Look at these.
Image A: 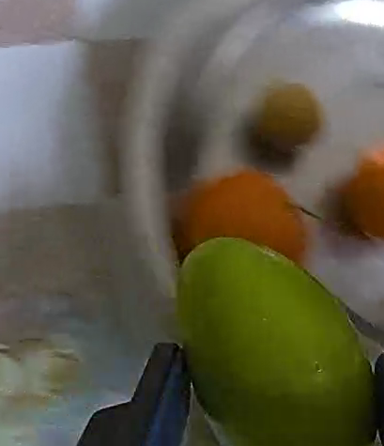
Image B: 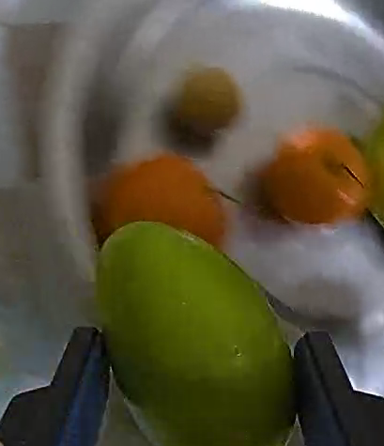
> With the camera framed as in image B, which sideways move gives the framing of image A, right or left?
left
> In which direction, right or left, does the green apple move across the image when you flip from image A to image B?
left
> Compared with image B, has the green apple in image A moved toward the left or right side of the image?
right
